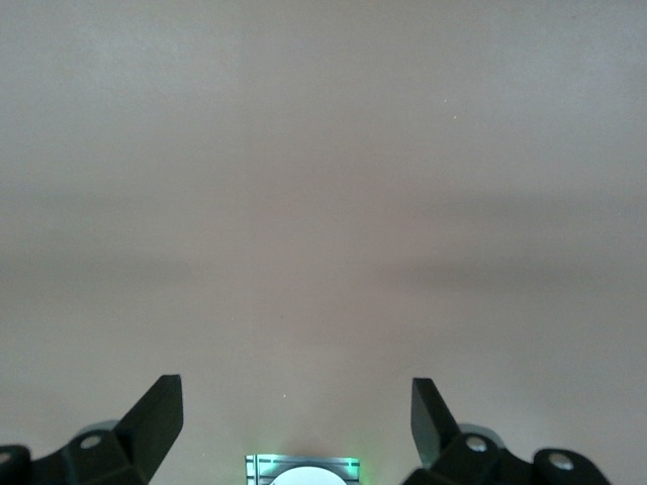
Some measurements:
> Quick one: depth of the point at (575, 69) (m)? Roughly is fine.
0.46 m.
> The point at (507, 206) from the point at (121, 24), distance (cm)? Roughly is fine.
53 cm.
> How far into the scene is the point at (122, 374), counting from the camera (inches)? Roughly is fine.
24 in.
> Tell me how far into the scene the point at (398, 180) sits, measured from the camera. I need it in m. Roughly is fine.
0.51 m.
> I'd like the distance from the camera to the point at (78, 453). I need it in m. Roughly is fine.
0.10 m.
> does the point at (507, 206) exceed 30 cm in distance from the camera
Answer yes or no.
Yes.
